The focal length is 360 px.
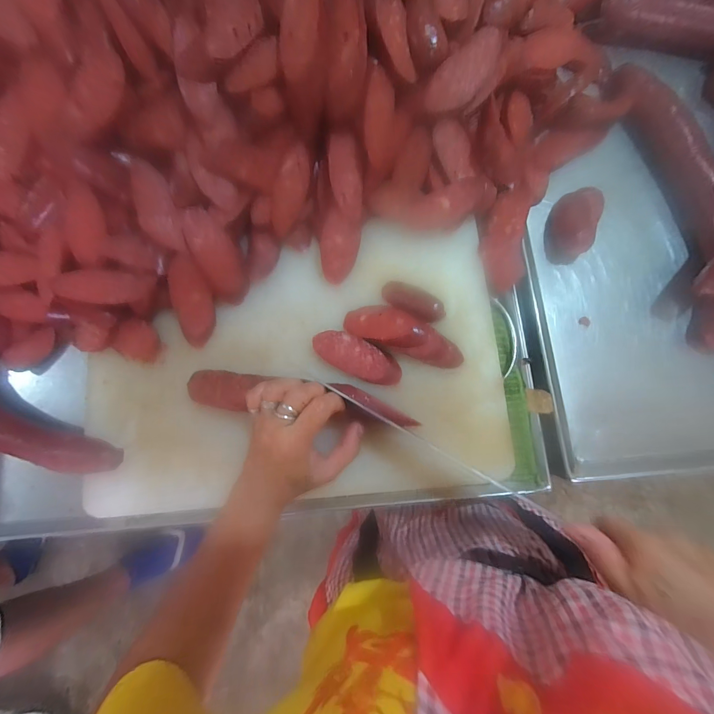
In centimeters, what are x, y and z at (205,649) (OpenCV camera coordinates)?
(-11.7, 22.5, 27.3)

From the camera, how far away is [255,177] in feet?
1.181

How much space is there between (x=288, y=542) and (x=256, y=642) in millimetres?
318

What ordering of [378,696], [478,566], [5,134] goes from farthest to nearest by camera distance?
1. [5,134]
2. [478,566]
3. [378,696]

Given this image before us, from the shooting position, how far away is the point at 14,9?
29.9 cm

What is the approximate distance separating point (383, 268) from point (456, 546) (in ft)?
0.937

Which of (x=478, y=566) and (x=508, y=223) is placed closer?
(x=478, y=566)

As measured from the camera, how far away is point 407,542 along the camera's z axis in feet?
1.238

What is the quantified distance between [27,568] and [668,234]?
1.800 metres

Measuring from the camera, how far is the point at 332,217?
0.373 meters

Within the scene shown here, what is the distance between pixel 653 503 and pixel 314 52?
148.9 centimetres

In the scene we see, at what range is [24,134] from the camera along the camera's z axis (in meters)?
0.335

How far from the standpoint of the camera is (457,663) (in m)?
0.177

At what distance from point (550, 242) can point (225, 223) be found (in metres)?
0.351

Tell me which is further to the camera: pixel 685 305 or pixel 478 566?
pixel 685 305

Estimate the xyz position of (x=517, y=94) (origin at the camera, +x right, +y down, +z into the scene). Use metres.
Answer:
(0.176, -0.288, 0.389)

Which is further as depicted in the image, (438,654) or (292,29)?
(292,29)

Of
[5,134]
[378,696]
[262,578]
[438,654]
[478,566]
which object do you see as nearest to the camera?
[378,696]

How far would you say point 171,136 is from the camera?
345 mm

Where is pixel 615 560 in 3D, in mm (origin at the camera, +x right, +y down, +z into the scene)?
(180, 142, 248)

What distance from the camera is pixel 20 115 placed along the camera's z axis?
32.7 centimetres

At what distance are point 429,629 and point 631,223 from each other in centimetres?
45.1

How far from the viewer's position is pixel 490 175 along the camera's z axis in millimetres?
377
